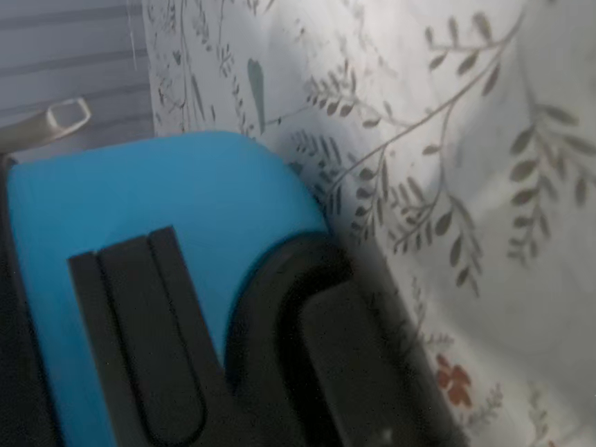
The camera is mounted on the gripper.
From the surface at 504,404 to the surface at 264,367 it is 58mm.
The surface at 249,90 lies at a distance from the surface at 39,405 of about 144mm.
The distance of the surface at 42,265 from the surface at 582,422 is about 120mm.
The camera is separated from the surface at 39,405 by 102mm.
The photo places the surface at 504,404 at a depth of 104mm.
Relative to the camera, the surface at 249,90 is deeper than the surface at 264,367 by 91mm.
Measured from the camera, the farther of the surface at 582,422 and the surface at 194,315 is the surface at 194,315.
